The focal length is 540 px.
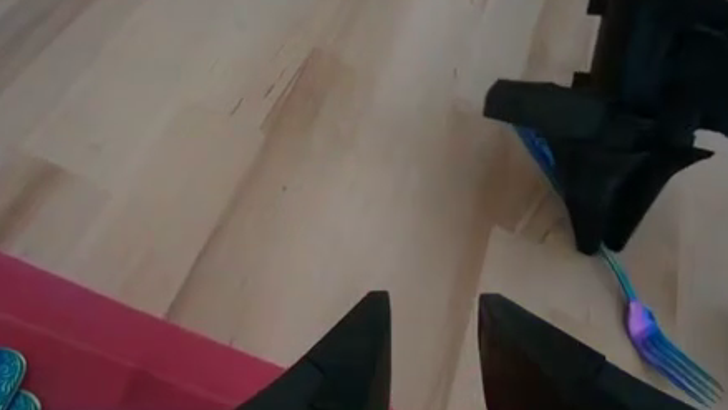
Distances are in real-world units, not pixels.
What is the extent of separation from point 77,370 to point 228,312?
0.064 m

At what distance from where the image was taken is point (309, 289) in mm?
267

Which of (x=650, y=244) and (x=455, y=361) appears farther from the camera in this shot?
(x=650, y=244)

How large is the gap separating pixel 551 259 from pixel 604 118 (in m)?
0.096

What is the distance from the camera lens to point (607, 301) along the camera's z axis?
0.324 metres

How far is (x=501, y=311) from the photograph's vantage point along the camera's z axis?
0.094 meters

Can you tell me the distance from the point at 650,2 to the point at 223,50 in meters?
0.226

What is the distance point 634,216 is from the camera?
1.039 feet

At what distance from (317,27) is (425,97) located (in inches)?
3.17

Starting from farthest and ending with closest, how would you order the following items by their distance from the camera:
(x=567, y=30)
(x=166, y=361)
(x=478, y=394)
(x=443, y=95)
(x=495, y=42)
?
(x=567, y=30)
(x=495, y=42)
(x=443, y=95)
(x=478, y=394)
(x=166, y=361)

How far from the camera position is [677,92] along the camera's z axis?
0.261m

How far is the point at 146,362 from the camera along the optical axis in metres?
0.230

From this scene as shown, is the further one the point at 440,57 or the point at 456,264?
the point at 440,57

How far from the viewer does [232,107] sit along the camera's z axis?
0.300 metres

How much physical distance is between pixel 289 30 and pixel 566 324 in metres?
0.243

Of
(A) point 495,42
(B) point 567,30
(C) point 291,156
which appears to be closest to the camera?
(C) point 291,156

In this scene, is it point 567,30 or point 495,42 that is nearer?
point 495,42

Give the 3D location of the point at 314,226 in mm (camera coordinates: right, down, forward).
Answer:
(-26, 12, 284)

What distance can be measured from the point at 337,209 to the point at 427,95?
4.28 inches

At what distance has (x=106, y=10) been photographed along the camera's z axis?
0.302m

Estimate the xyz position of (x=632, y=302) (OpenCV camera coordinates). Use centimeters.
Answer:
(16.9, 6.1, 32.4)

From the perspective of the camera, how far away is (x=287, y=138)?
30.2 centimetres

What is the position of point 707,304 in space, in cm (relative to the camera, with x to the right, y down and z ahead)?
(23.6, 6.8, 35.0)
